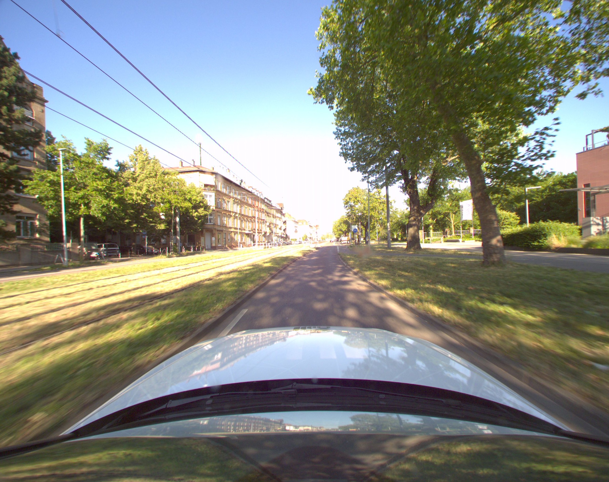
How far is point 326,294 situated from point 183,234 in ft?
144

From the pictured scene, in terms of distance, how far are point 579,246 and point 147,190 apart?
38339 mm

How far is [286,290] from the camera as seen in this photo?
710 centimetres

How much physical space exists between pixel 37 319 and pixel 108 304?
1022mm

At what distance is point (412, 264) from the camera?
11456 mm

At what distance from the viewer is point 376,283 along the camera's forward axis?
771 centimetres

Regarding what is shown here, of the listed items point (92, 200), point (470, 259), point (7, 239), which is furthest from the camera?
point (7, 239)

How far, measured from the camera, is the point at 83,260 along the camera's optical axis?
2238 centimetres

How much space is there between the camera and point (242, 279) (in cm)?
793

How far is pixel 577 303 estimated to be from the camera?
14.3 ft

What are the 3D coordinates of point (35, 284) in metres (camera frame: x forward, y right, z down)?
(8.24, -9.87, 1.61)

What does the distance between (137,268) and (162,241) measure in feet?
129

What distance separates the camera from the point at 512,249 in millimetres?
16325

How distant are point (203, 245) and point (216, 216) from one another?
6581 mm

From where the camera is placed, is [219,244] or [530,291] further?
[219,244]

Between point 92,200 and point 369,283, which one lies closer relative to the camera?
point 369,283

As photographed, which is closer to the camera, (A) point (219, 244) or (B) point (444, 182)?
(B) point (444, 182)

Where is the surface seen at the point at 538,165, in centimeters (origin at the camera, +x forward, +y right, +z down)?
(811, 817, -260)

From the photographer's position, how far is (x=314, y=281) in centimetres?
861

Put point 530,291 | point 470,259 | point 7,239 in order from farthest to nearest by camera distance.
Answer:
point 7,239 > point 470,259 > point 530,291

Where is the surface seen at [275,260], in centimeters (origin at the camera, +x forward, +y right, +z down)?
(1519, -219, 136)

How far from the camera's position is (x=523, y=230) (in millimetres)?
15298

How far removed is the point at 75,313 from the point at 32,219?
34600 mm
